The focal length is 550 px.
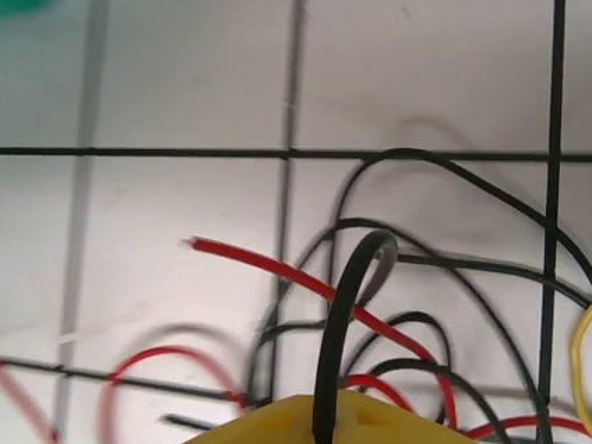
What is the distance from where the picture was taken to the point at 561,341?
7.34 inches

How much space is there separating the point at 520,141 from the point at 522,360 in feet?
0.254

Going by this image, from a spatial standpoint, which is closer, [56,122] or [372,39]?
[372,39]

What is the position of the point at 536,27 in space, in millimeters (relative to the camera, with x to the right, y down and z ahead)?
(87, -71, 197)

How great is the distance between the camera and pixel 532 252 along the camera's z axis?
192 mm

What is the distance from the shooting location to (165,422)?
231mm

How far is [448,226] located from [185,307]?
113mm

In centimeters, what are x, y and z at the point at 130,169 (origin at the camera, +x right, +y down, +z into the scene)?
(-7.3, -2.3, 24.7)

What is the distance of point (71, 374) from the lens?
0.248 m

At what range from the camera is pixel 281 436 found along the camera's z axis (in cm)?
7.5

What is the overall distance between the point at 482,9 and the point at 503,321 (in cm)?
11.5

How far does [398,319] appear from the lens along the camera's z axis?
204 mm

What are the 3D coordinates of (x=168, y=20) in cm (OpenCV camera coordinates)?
(-5.7, -9.0, 24.6)

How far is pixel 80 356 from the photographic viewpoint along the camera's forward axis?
247mm

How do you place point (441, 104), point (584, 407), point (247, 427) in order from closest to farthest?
point (247, 427) → point (584, 407) → point (441, 104)

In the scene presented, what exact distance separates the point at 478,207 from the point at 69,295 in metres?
0.181

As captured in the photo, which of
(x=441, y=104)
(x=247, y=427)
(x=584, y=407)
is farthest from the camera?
(x=441, y=104)

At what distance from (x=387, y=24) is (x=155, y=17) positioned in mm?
105

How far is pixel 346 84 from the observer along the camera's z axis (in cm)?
21.8

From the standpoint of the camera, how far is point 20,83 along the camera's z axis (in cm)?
27.0

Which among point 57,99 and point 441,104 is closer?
point 441,104

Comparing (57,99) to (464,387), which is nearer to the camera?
(464,387)

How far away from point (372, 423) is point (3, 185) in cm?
24.8
